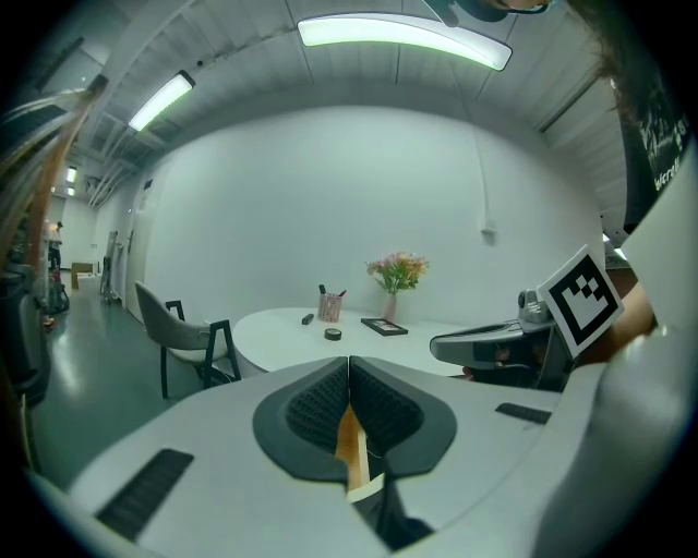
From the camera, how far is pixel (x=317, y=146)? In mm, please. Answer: 957 millimetres
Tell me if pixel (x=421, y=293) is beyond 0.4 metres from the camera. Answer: yes
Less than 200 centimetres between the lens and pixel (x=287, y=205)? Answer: yes
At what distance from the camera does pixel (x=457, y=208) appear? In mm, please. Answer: 845 millimetres
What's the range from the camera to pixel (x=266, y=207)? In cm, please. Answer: 98.5 centimetres
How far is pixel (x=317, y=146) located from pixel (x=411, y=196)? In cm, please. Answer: 72.4 centimetres
